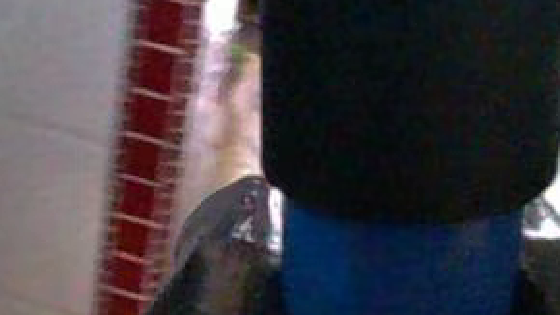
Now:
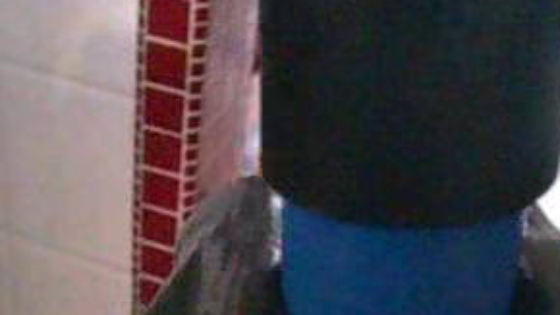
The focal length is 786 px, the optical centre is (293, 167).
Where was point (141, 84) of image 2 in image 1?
[123, 133]
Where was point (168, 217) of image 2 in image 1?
[138, 264]
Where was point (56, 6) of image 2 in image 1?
[36, 55]
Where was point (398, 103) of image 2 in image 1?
on the gripper
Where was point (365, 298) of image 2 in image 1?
on the gripper
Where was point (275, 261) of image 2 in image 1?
on the gripper
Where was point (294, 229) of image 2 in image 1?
on the gripper
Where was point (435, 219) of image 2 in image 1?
on the gripper
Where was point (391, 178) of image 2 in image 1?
on the gripper
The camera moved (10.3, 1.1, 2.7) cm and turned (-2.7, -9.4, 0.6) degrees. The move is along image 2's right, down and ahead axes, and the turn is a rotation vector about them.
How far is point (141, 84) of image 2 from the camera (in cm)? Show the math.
Same point in image 1: (123, 133)
Lens distortion: small
With the camera's turn undone = (123, 133) rotated by (2.7, 9.4, -0.6) degrees = (254, 98)
Shift in x = 254 - 141 = 113 px
Pixels from centre = 254 - 293 = -39 px
Depth = (focal length * move right - pixels from centre * move ahead) / shift = (786 * 10.3 - (-39) * 2.7) / 113 = (8095.8 - (-105.3)) / 113 = 8201.1 / 113 = 72.6 cm
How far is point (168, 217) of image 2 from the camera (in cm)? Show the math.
Same point in image 1: (138, 264)
Lens distortion: small
With the camera's turn undone = (138, 264) rotated by (2.7, 9.4, -0.6) degrees = (270, 226)
Shift in x = 270 - 168 = 102 px
Pixels from centre = 270 - 293 = -23 px
Depth = (focal length * move right - pixels from centre * move ahead) / shift = (786 * 10.3 - (-23) * 2.7) / 102 = (8095.8 - (-62.1)) / 102 = 8157.9 / 102 = 80.0 cm
